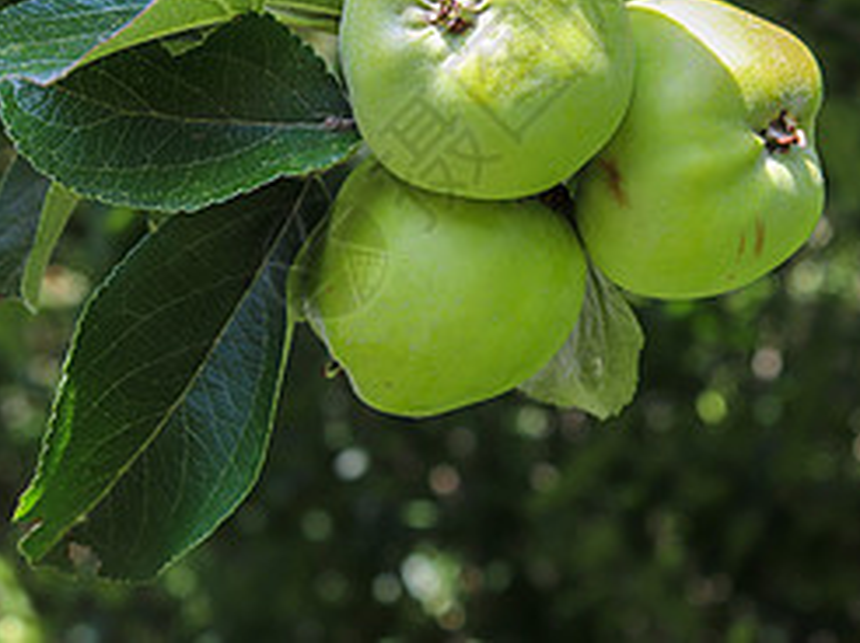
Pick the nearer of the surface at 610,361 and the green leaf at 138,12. The green leaf at 138,12.
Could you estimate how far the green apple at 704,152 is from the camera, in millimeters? 468 millimeters.
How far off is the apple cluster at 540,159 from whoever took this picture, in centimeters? 45.3 centimeters.
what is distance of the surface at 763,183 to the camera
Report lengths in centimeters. 47.8 centimeters.
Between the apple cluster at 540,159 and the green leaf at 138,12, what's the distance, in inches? 3.6 inches.
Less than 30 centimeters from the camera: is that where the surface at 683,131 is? No.
